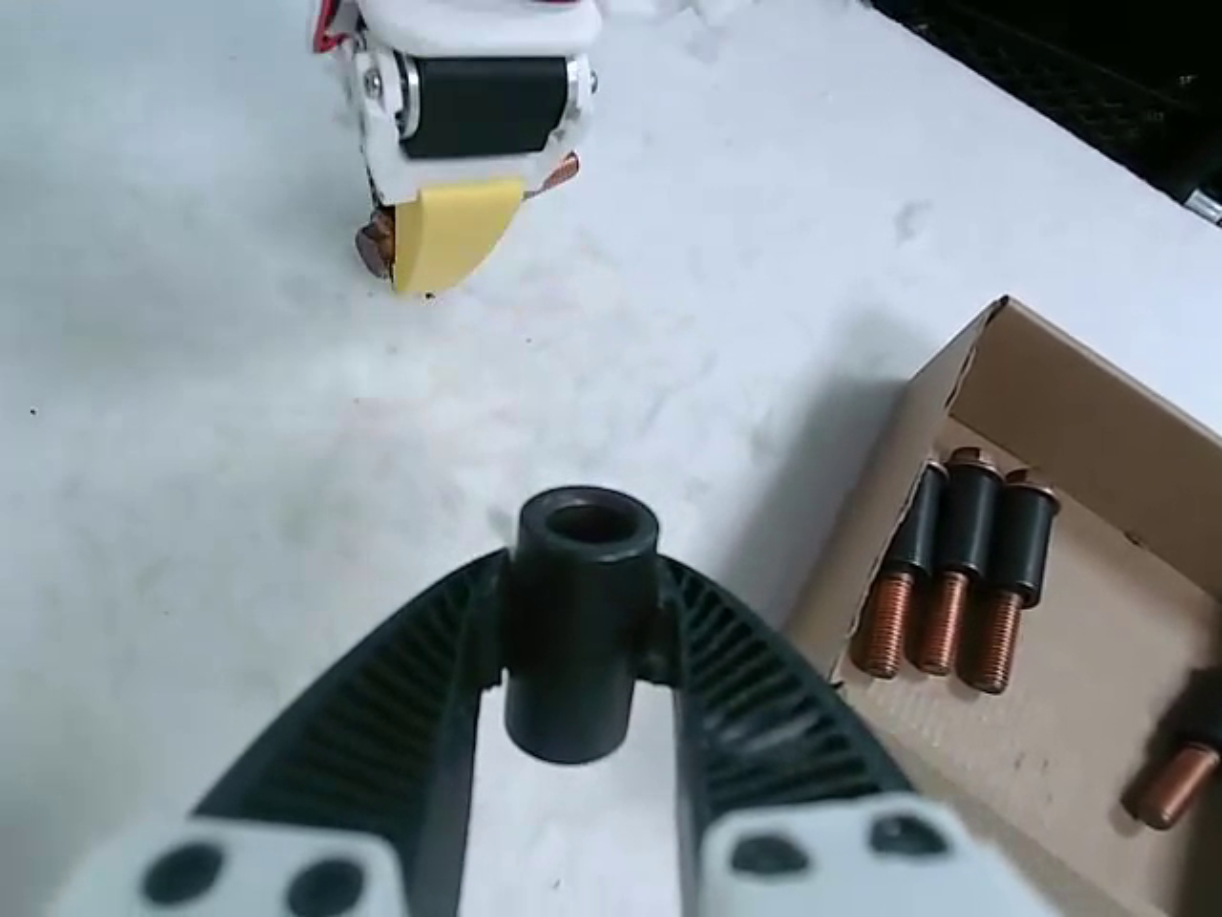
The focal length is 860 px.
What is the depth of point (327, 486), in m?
0.22
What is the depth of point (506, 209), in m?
0.20
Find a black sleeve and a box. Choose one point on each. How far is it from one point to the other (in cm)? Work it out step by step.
Black sleeve: at (577, 616), depth ≈ 12.1 cm
Box: at (1070, 392), depth ≈ 26.7 cm
Offset in the image plane ≈ 14.9 cm
Depth offset = 26.7 − 12.1 = 14.6 cm
Straight-line distance = √(offset in the image plane² + depth offset²) = √(14.9² + 14.6²) = 20.9 cm
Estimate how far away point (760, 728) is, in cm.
9.4
